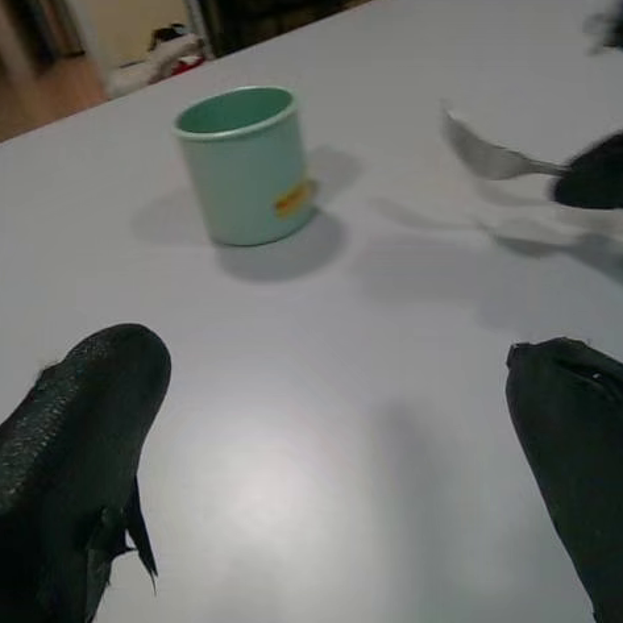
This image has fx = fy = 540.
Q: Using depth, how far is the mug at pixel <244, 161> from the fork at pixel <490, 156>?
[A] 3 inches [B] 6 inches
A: B
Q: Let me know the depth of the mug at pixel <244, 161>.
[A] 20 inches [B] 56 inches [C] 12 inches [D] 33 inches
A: C
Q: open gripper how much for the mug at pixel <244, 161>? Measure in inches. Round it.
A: 3 inches
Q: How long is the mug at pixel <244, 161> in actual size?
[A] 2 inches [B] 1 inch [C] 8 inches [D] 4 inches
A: D
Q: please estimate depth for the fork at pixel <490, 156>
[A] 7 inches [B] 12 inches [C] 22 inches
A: B
